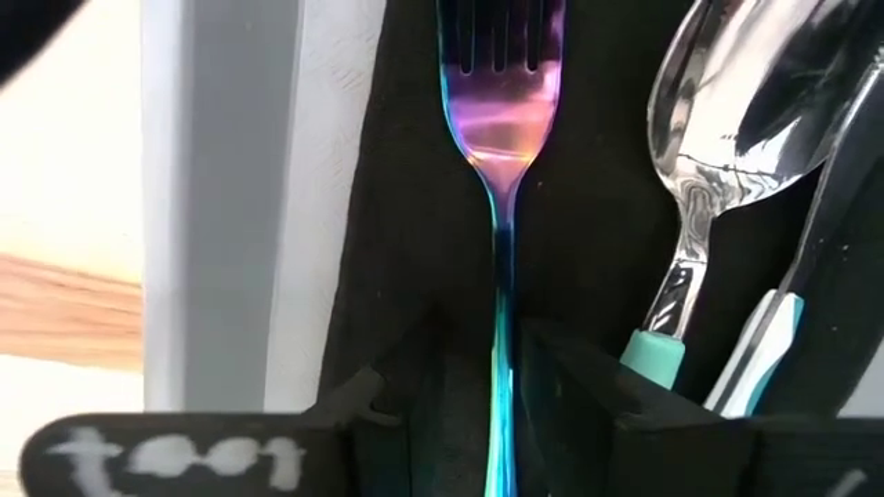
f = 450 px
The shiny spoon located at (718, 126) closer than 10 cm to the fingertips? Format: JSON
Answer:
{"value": true}
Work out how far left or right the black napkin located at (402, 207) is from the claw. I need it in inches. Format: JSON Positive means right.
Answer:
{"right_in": -0.8}
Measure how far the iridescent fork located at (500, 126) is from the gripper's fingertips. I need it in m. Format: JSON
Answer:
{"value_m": 0.048}
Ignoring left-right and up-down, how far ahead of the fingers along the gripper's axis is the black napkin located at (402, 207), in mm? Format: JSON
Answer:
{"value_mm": 5}
